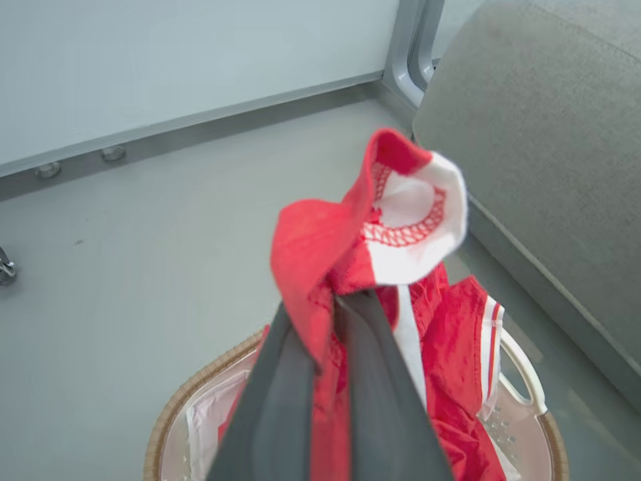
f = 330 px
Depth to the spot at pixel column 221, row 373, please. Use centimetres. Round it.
29

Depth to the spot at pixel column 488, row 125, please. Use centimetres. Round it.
40

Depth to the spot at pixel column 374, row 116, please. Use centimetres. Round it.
77

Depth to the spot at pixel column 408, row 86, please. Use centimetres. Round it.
70

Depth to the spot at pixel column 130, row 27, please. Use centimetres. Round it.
45

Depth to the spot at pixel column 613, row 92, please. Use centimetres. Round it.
30

